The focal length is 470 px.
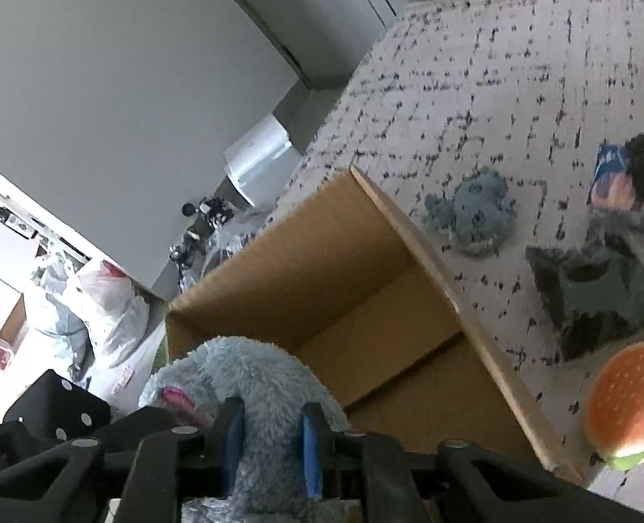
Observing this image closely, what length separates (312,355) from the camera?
0.323m

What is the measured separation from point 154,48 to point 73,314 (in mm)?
871

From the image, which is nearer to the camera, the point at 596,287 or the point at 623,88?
the point at 596,287

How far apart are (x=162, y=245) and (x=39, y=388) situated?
55.8 cm

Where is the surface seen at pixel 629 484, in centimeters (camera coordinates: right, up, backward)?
(14.6, -9.7, -16.3)

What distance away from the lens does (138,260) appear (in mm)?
1294

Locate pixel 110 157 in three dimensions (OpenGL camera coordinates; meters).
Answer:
(-0.580, 0.302, -1.188)

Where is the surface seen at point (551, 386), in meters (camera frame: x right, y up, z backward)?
(0.124, -0.063, -0.221)

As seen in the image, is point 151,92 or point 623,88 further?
point 151,92

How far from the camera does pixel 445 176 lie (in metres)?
0.357

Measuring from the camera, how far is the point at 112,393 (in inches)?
48.98

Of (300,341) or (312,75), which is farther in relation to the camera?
(312,75)

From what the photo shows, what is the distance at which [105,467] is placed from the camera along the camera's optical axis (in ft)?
0.249

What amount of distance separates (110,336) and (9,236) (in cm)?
122.8

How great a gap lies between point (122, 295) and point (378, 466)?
1.334 meters

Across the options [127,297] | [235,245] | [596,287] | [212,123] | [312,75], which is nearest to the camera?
[596,287]

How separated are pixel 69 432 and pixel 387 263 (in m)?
1.038

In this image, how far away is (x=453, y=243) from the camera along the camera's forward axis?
310mm

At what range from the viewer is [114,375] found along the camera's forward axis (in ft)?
4.245

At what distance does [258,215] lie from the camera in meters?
1.191

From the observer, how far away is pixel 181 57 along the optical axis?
128.6 cm

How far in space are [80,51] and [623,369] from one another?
1343mm

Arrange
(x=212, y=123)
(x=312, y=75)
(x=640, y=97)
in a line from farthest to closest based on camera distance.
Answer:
1. (x=312, y=75)
2. (x=212, y=123)
3. (x=640, y=97)
